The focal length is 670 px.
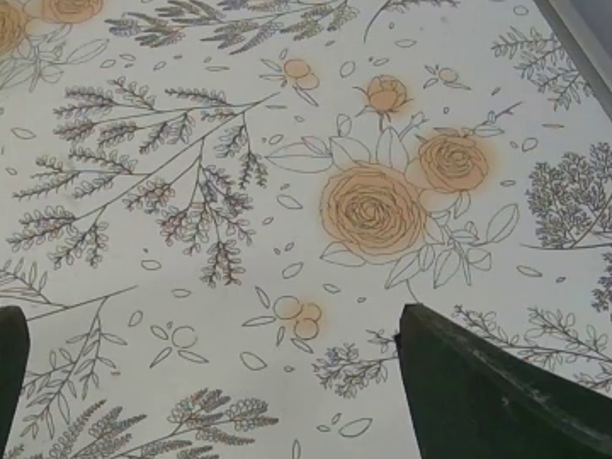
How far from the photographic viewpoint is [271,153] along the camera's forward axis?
0.26 meters

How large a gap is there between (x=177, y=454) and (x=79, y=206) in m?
0.10

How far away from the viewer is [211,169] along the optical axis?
25.3 cm

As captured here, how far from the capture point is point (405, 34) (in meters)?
0.30

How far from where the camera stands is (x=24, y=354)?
0.467ft

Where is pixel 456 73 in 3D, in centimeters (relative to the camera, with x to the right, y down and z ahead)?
(6.3, -6.6, 29.3)

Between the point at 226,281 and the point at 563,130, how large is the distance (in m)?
0.15

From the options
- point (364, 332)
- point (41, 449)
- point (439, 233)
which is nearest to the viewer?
point (41, 449)

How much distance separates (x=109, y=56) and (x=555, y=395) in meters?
0.23

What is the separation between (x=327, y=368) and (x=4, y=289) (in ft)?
0.37

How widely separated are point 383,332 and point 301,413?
40mm

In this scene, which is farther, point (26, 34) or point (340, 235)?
point (26, 34)

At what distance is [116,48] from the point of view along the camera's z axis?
10.80 inches

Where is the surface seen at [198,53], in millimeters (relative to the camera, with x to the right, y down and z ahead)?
(-46, -74, 279)

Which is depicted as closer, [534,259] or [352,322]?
[352,322]

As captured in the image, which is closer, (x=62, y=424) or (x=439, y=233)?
(x=62, y=424)

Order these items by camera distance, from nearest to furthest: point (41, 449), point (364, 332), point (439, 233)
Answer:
point (41, 449), point (364, 332), point (439, 233)

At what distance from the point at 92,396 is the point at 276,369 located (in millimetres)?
60

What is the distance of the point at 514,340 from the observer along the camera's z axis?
23.8 centimetres

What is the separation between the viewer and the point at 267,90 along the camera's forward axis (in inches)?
10.80

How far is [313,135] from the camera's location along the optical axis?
0.877 feet

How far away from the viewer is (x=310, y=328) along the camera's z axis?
9.00 inches

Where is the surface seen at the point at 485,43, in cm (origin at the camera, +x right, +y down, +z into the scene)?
(7.7, -8.1, 30.4)
